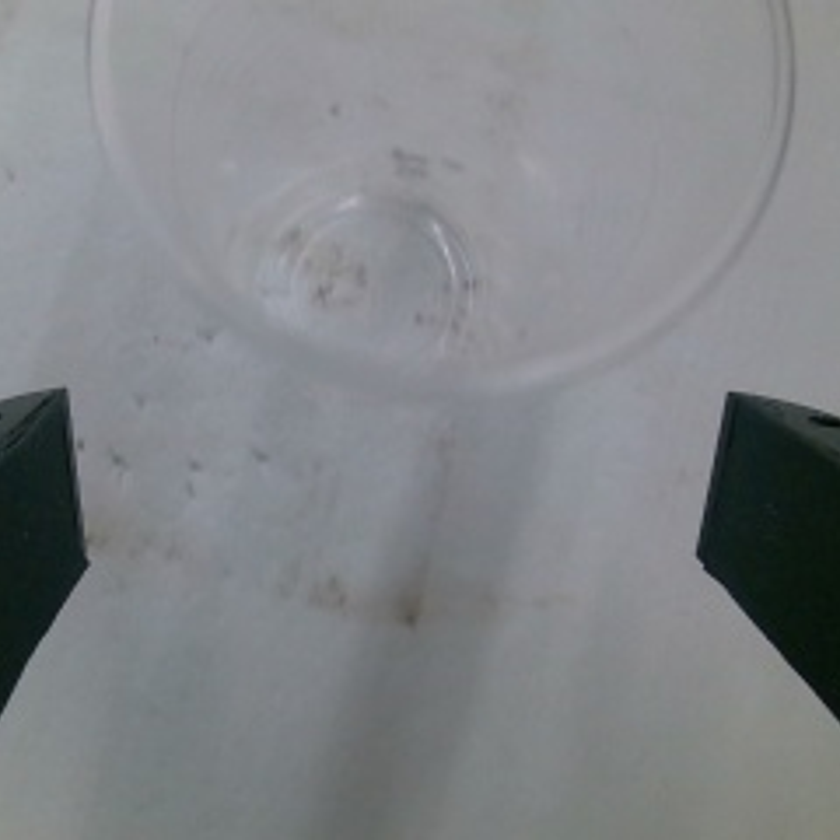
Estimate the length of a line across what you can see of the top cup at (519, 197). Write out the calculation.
True size ≈ 14.3 cm
Edge pixels: (138, 197), (768, 197)
Size in pixels = 768 - 138 = 630 px
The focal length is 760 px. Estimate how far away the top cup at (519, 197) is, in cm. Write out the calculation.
Depth = focal length × true size / size in pixels = 760 × 14.3 / 630 = 17.3 cm
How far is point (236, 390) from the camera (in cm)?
16.5
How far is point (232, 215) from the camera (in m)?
0.169
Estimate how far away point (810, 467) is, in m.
0.084
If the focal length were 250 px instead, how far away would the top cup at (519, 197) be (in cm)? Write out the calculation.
Depth = focal length × true size / size in pixels = 250 × 14.3 / 630 = 5.7 cm
